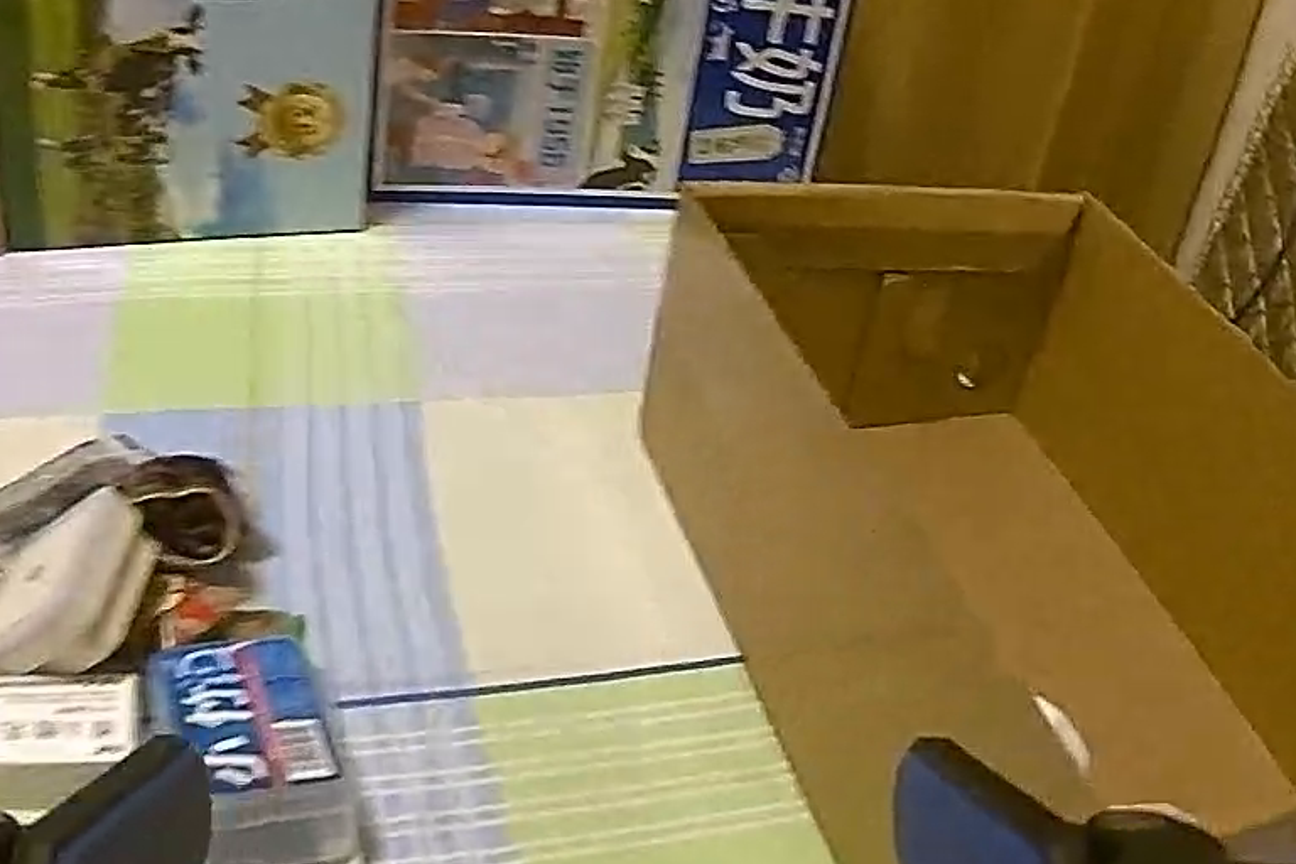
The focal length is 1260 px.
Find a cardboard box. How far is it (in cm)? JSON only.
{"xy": [967, 456], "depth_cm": 59.9}
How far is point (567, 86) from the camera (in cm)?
71.0
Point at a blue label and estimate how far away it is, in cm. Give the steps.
Location: (245, 707)
Opposite edges: (160, 725), (321, 706)
Span in the image = sqrt((321 - 160)^2 + (725 - 706)^2) = 162 px
Physical span ≈ 5.2 cm
Distance = focal length * physical span / span in the image = 1260 * 5.2 / 162 = 40.4 cm
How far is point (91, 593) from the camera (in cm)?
39.0
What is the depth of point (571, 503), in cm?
54.0
